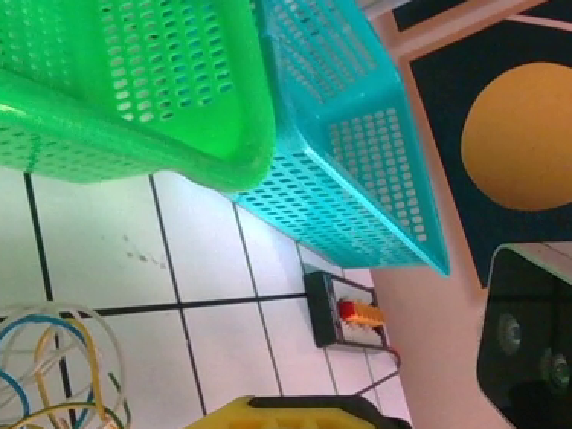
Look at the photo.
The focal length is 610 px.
Which is at less depth: the point at <60, 165> or the point at <14, 0>?
Answer:
the point at <60, 165>
Which is at less depth: the point at <270, 304> or the point at <229, 154>?
Answer:
the point at <229, 154>
Which is at less depth: the point at <354, 127> or the point at <206, 406>?
Answer:
the point at <206, 406>
Give the depth of the point at <528, 246> relative to the camera. [millimeters] No need to be exact.
Answer:
about 149 mm
